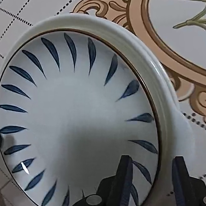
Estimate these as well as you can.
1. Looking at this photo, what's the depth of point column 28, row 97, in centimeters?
20.1 cm.
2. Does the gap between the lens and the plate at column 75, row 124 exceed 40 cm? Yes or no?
no
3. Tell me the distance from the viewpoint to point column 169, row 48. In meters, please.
Somewhere near 0.163 m.
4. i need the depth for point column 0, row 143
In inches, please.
I'd estimate 7.1 in.
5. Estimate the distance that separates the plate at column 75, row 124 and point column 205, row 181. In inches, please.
Roughly 5.3 in.
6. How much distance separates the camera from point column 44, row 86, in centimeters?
Around 19.1 cm.
